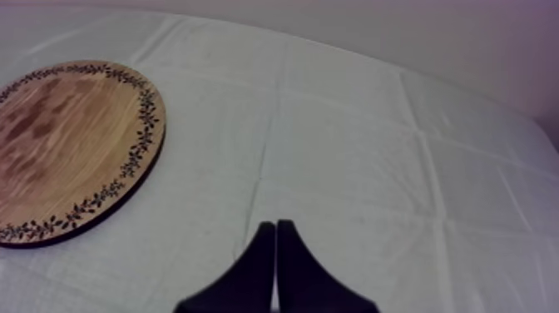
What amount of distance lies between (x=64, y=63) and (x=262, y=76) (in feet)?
1.028

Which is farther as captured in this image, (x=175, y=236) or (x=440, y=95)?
(x=440, y=95)

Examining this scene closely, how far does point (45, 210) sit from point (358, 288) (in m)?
0.309

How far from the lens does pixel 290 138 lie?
0.397m

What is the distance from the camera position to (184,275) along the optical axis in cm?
24.9

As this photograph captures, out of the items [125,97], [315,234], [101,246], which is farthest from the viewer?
[125,97]

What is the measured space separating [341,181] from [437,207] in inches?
5.23

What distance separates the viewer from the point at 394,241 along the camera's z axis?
326 mm

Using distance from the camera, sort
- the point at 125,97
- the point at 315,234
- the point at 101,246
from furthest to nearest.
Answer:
the point at 125,97
the point at 315,234
the point at 101,246

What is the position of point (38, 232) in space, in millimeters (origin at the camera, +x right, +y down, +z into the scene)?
(-228, 68, 224)

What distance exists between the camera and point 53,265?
217 mm

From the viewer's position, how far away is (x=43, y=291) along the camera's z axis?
0.653 feet

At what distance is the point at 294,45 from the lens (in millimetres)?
571

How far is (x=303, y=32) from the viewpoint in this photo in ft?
1.952

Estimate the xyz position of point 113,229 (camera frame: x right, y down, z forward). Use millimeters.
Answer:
(-159, 65, 258)

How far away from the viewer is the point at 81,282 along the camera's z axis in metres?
0.217

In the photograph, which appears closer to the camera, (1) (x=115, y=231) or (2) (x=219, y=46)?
(1) (x=115, y=231)

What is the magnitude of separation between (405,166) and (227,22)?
0.421 metres

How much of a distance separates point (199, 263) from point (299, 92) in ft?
0.968

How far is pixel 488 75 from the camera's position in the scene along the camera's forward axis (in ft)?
1.971

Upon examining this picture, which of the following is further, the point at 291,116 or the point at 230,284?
the point at 291,116

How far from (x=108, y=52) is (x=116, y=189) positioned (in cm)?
29.0

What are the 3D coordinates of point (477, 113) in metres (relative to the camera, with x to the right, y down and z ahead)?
(0.384, -0.090, 0.573)
